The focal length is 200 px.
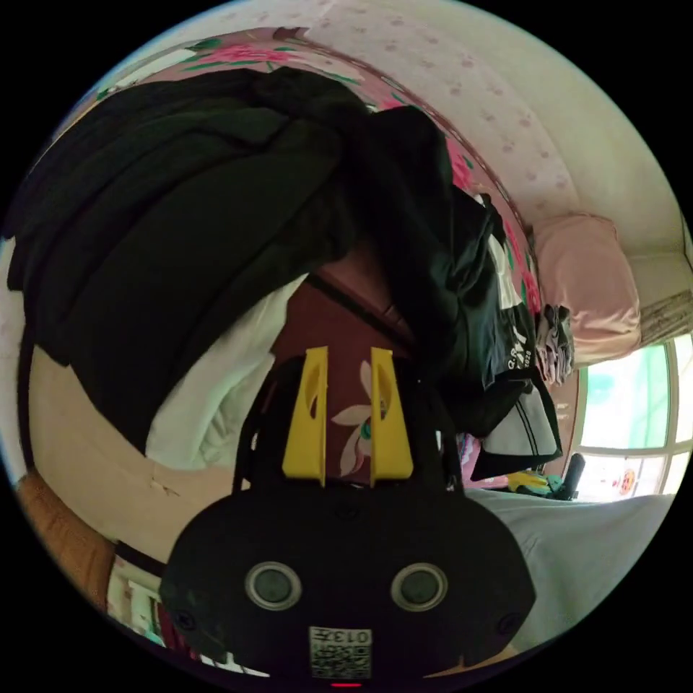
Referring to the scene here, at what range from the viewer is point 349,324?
0.24 meters

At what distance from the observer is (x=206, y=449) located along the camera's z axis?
0.15m

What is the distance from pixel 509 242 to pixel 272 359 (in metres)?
1.14

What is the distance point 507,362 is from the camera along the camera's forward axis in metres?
0.45

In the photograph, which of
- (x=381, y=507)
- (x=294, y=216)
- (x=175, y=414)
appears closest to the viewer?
(x=381, y=507)

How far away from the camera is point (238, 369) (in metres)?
0.15

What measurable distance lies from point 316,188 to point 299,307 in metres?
0.15

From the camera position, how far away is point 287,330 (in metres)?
0.20

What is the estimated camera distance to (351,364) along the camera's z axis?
0.770ft

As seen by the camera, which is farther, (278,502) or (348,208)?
(348,208)

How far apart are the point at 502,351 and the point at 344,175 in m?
0.50

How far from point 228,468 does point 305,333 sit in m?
0.17

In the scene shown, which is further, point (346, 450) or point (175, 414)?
point (346, 450)

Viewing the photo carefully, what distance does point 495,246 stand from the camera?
1.552ft

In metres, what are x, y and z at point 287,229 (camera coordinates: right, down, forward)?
(-0.063, -0.125, 0.179)

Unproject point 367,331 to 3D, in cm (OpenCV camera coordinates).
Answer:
(2.3, -2.6, 24.9)

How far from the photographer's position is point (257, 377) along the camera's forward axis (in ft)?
0.55

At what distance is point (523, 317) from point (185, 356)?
0.86m

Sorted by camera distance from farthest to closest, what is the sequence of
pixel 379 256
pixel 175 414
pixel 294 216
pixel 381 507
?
pixel 379 256, pixel 294 216, pixel 175 414, pixel 381 507

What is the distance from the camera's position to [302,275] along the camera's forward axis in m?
0.19

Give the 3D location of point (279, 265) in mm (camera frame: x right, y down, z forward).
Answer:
(-64, -79, 168)

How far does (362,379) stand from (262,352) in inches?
4.74

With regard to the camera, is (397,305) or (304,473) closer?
(304,473)
